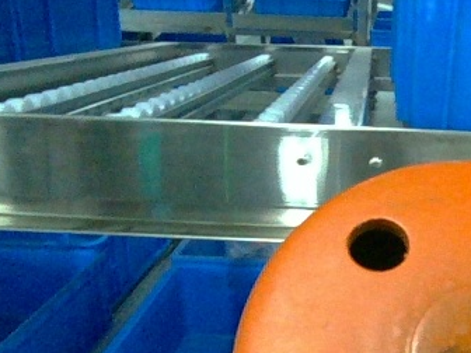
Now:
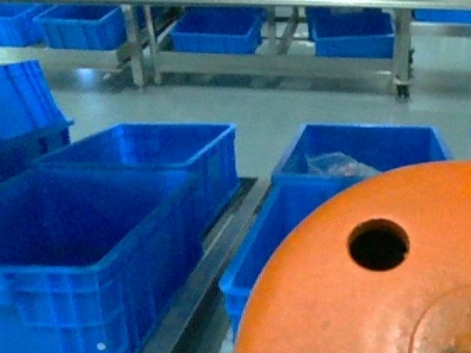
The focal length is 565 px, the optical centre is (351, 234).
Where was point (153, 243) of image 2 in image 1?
[45, 333]
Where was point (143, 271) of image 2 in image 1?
out of view
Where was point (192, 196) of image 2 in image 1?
[100, 275]
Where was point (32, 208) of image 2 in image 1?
out of view
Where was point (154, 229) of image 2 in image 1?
[46, 320]
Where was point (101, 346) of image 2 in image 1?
out of view
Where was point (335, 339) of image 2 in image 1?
moved
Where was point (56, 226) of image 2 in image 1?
out of view
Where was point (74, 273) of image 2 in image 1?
out of view
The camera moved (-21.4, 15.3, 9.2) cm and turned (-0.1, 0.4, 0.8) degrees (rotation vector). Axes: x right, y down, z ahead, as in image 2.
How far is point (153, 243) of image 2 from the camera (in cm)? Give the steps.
Same point in image 1: (45, 333)
Lens distortion: small
Without the rotation = (45, 333) rotated by (0.1, -0.4, -0.8) degrees = (41, 337)
Parallax in x = 41 − 153 = -112 px
Pixels from centre = 41 − 351 = -310 px
Depth = (focal length × move right − pixels from centre × move ahead) / parallax = (565 × (-21.4) − (-310) × 9.2) / (-112) = (-12091 − (-2852)) / (-112) = -9239 / (-112) = 82.5 cm
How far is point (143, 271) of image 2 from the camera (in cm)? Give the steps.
Same point in image 1: out of view, so can't triangulate
Depth by eye ≈ 77.6 cm
